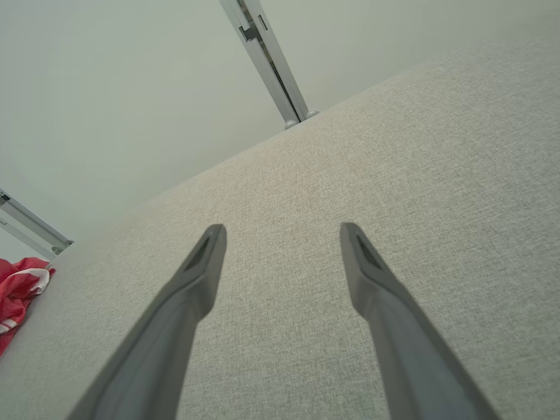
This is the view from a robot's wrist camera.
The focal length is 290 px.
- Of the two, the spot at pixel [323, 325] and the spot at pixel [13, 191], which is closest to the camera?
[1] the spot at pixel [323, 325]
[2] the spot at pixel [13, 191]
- 1
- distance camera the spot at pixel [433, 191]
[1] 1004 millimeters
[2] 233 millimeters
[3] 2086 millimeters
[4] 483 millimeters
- 2
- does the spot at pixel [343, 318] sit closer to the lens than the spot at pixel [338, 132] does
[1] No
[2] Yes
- 2
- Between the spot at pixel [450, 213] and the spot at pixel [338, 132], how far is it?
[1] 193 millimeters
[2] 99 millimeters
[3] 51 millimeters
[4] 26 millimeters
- 1
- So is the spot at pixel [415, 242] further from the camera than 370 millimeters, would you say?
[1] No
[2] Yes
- 1
